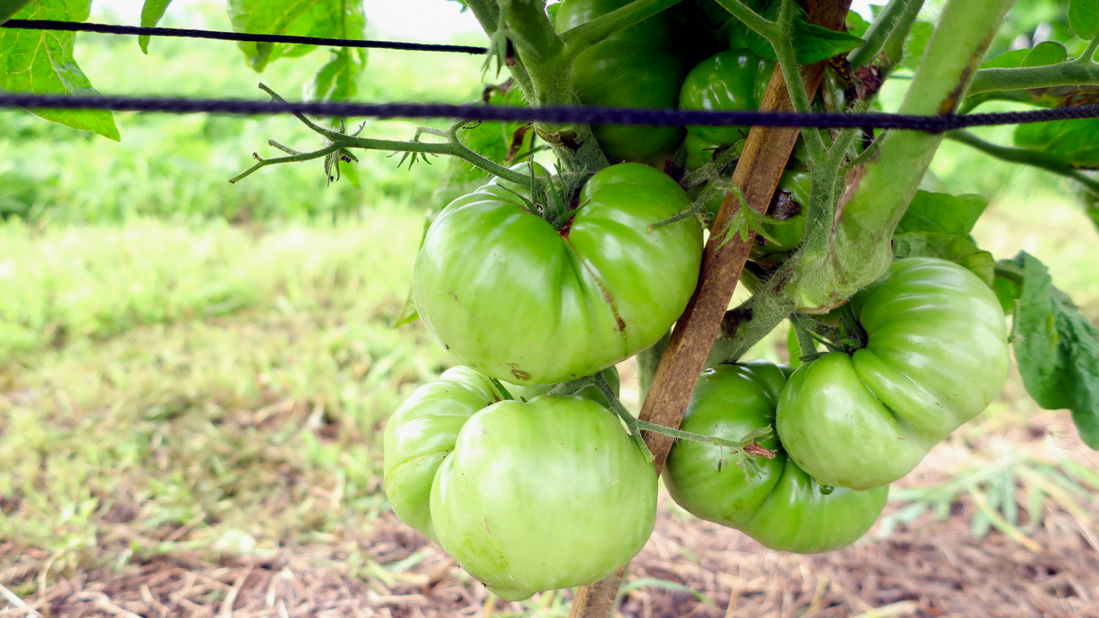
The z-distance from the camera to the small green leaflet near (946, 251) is 36 cm.
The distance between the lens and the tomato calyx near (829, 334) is 33 cm.
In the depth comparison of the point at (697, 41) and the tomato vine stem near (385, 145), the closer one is the tomato vine stem near (385, 145).
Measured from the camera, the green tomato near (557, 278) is 27 cm away.
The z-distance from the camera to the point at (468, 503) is 29 cm.
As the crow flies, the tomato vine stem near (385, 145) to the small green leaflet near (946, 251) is 24 cm.
